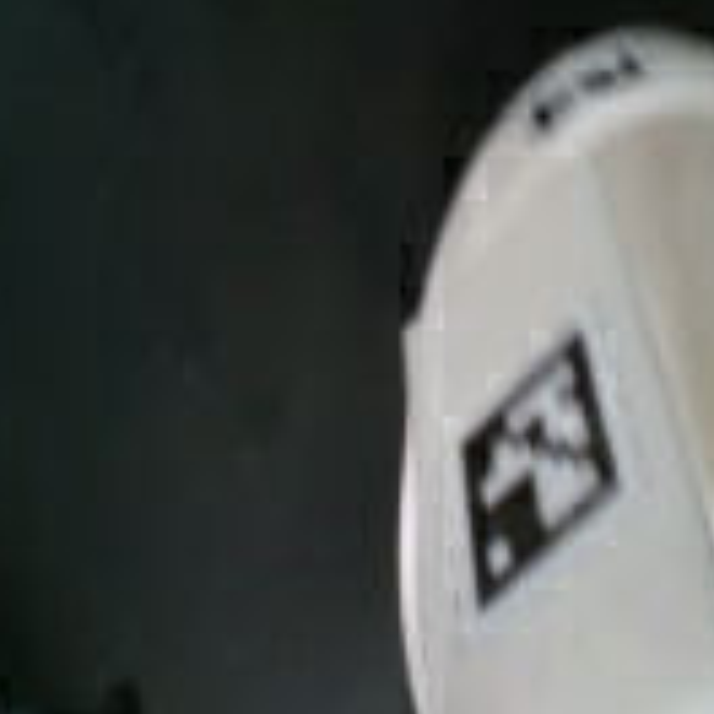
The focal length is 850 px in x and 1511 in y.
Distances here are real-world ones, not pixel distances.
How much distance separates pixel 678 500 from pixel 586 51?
8.6 cm

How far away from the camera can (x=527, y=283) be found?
132 mm

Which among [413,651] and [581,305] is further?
[413,651]

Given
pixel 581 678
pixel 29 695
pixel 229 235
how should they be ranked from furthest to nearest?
pixel 29 695
pixel 229 235
pixel 581 678

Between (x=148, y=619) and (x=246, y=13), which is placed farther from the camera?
(x=148, y=619)

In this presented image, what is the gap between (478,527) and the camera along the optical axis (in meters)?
0.115

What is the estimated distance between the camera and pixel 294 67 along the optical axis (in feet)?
0.577

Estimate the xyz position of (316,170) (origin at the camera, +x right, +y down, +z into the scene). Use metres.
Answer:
(-0.008, -0.022, 0.179)

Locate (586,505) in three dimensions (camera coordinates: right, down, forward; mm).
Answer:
(29, 10, 104)

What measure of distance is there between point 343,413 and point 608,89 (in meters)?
0.070

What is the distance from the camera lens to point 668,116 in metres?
0.165

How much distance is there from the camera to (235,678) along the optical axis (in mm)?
202

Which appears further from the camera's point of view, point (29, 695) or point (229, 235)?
point (29, 695)

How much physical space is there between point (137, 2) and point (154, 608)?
7.6cm

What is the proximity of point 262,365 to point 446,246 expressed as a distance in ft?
0.146

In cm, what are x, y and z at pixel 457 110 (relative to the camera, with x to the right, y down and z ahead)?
(2.1, -2.9, 17.5)

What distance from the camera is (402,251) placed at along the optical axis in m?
0.181

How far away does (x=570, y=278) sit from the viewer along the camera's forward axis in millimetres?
125

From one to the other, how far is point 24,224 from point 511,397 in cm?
11.3

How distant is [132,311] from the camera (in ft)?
0.616

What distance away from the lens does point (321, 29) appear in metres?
0.174

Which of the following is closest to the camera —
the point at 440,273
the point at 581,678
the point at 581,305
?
the point at 581,678

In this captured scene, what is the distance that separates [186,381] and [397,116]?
0.184 ft
